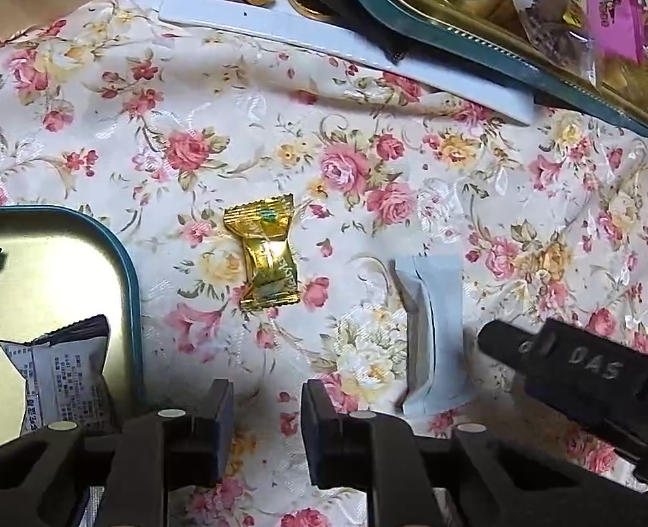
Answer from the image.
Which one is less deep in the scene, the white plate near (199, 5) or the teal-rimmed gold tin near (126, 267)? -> the teal-rimmed gold tin
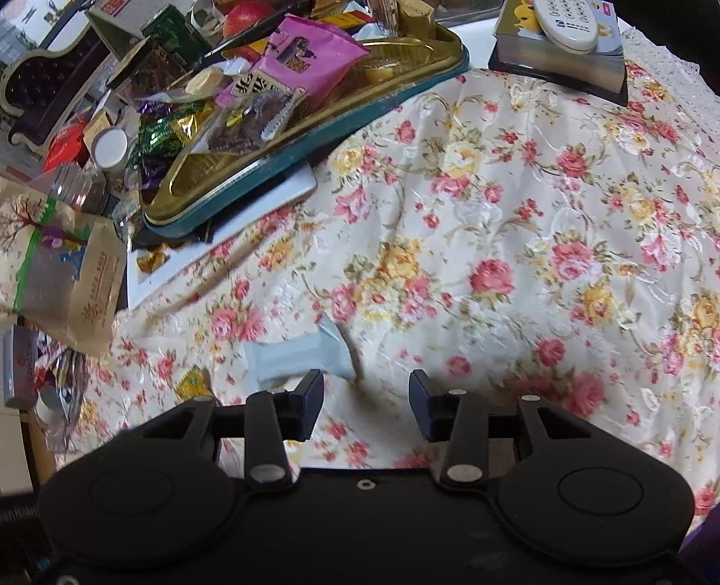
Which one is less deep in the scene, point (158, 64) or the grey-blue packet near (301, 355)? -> the grey-blue packet near (301, 355)
